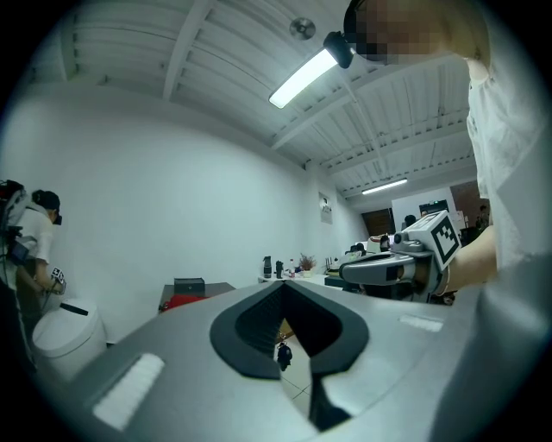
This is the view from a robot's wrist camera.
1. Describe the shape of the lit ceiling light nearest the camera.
It is a long, narrow rectangle.
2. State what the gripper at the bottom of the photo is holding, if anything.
Nothing
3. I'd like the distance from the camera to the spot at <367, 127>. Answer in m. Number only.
1.35
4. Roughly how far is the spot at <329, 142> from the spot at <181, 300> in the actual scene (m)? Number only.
2.74
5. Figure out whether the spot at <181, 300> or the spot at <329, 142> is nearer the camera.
spot at <181, 300>
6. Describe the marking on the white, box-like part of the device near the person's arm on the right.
It has a black and white square marker pattern, like a printed tag.
